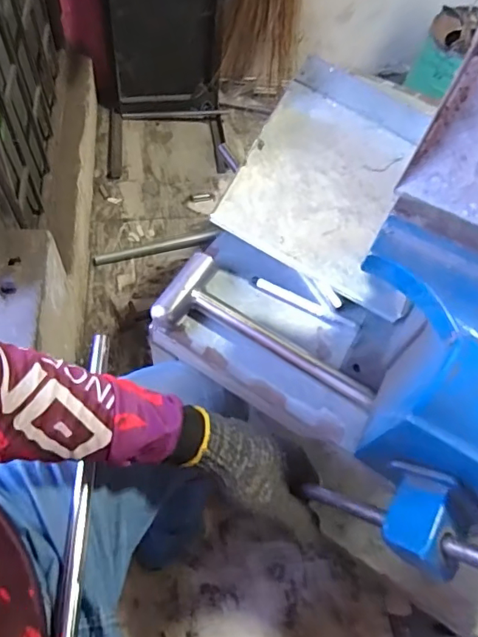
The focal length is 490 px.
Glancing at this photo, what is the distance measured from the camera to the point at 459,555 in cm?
40.2

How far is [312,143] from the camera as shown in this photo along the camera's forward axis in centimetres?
65.4

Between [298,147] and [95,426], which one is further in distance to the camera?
[298,147]

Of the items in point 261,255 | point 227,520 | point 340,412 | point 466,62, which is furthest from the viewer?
point 227,520

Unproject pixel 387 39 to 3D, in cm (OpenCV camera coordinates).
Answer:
(44.2, -83.7, 139.2)

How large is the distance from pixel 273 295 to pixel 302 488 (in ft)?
0.700

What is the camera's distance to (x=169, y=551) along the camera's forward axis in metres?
0.822

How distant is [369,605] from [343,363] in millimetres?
573

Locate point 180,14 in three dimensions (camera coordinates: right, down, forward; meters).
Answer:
(-0.150, -0.803, 1.156)

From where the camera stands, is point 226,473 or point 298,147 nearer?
point 226,473

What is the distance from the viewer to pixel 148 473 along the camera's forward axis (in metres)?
0.539

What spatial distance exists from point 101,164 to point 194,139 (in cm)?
28.5

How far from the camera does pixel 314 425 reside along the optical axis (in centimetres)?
55.2

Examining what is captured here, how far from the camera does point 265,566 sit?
0.962 metres

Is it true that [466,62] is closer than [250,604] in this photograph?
Yes

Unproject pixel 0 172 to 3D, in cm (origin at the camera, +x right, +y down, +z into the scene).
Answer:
(-38.2, -23.3, 71.1)

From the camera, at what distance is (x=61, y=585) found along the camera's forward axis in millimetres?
483

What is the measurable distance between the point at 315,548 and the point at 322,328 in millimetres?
563

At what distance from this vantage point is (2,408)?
0.391 m

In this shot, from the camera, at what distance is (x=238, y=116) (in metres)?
1.406

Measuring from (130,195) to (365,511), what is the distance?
1.010 m

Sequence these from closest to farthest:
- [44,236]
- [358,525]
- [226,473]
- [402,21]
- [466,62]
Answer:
[466,62] → [226,473] → [44,236] → [358,525] → [402,21]

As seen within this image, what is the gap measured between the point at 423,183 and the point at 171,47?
44.53 inches
